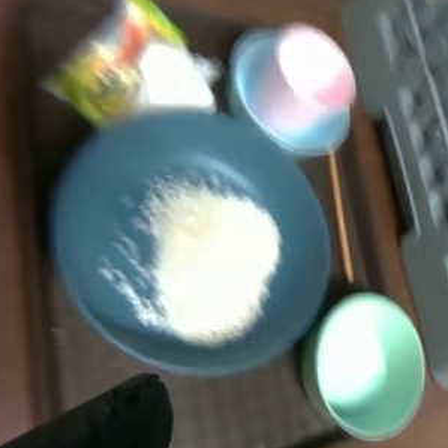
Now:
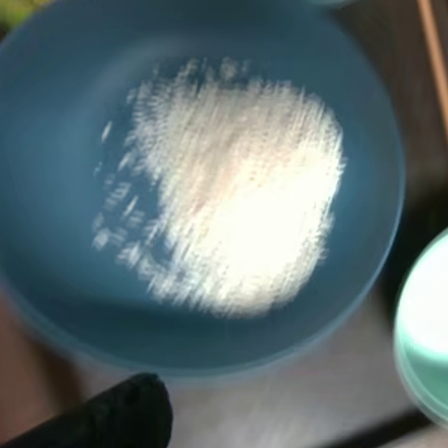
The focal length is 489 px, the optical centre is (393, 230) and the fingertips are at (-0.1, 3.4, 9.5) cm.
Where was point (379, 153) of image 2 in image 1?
[311, 248]
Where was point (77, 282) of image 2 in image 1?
[93, 299]
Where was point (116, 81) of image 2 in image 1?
[143, 171]
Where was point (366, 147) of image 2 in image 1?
[299, 246]
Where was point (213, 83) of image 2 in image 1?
[204, 184]
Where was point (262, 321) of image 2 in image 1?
[220, 350]
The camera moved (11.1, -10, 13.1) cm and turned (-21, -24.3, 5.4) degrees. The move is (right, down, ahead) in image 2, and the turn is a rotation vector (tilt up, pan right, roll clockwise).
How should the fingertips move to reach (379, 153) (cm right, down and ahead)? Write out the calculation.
Match in image 1: (311, 248)
Lens distortion: small
With the camera's turn undone = (311, 248) rotated by (21, 24.3, -5.4) degrees = (519, 56)
Shift in x = 519 - 379 = 140 px
Pixels from centre = 519 - 393 = 126 px
Depth = (focal length × move right - pixels from centre × move ahead) / shift = (489 × 11.1 - 126 × 13.1) / 140 = (5427.9 - 1650.6) / 140 = 3777.3 / 140 = 27.0 cm
Right of the camera = (x - centre x) × depth / focal length = (379 - 393) × 27.0 / 489 = -0.8 cm
Down from the camera = (y - centre y) × depth / focal length = (153 - 230) × 27.0 / 489 = -4.3 cm
From the fingertips = (right, down, depth) - fingertips = (-0.8, -4.3, 27.0) - (-0.1, 3.4, 9.5) = (-0.7, -7.7, 17.5) cm
Between the fingers? no
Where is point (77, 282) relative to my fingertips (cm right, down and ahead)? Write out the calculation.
Match in image 1: (93, 299)
Lens distortion: small
With the camera's turn undone = (93, 299) rotated by (21, 24.3, -5.4) degrees = (330, 134)
Shift in x = 330 - 77 = 253 px
Pixels from centre = 330 - 393 = -63 px
Depth = (focal length × move right - pixels from centre × move ahead) / shift = (489 × 11.1 - (-63) × 13.1) / 253 = (5427.9 - (-825.3)) / 253 = 6253.2 / 253 = 24.7 cm
Right of the camera ≈ -16.2 cm
Down from the camera ≈ 2.7 cm
From the fingertips = (right, down, depth) - fingertips = (-16.2, 2.7, 24.7) - (-0.1, 3.4, 9.5) = (-16.1, -0.7, 15.2) cm
Between the fingers? no
